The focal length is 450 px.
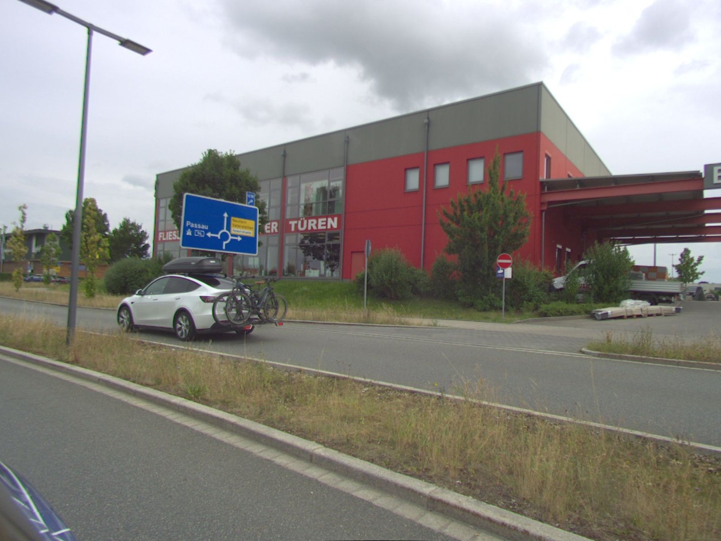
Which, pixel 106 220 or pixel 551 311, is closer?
pixel 551 311

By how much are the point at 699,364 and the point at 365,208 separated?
979 inches

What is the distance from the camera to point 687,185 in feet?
64.7

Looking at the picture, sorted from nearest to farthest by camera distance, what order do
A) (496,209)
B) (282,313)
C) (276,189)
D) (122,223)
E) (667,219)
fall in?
(282,313)
(496,209)
(667,219)
(276,189)
(122,223)

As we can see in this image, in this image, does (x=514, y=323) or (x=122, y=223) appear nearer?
(x=514, y=323)

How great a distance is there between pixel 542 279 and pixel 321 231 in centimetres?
1777

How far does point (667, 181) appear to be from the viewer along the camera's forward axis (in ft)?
66.0

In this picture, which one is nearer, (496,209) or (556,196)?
(496,209)

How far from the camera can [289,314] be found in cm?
1046

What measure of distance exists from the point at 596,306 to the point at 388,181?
616 inches

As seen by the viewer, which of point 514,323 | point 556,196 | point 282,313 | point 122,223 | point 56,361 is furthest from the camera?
point 122,223

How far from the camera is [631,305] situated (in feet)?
58.6

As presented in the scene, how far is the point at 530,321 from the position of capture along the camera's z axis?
16659 mm

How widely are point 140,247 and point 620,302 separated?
57572mm

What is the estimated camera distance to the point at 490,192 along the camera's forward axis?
2062 centimetres

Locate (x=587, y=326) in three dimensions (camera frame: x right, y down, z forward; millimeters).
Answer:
(8139, 1933, 15735)

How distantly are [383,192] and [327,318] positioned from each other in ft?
52.2

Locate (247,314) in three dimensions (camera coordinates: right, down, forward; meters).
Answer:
(-2.55, 0.98, 10.33)

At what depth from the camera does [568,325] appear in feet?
52.9

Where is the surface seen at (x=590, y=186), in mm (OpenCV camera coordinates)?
(12474, -4394, 23783)

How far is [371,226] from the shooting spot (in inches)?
1203

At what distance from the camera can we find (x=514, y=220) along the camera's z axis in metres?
19.2

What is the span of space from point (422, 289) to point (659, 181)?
39.6ft
